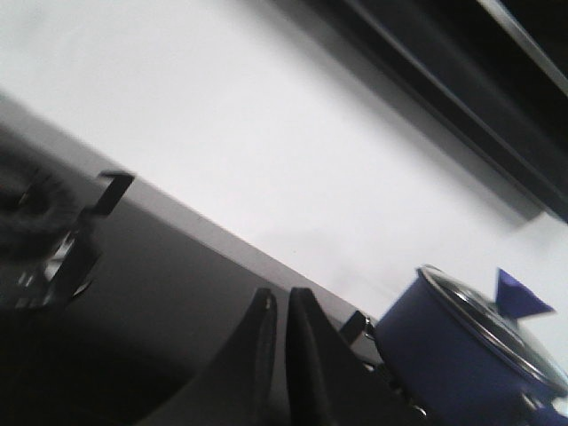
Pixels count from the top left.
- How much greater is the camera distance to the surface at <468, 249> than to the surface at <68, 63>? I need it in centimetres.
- The gap is 19.3 cm.
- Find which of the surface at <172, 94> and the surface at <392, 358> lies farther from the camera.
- Probably the surface at <172, 94>.
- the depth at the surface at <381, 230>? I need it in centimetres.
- About 67.5 cm.
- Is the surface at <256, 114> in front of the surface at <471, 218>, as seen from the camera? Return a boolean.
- True
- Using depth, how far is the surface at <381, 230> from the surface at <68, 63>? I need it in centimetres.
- It's about 48.0 cm.
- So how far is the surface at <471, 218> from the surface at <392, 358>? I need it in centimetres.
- They're about 37.3 cm apart.
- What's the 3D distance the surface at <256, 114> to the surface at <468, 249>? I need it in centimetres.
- I get 40.9 cm.
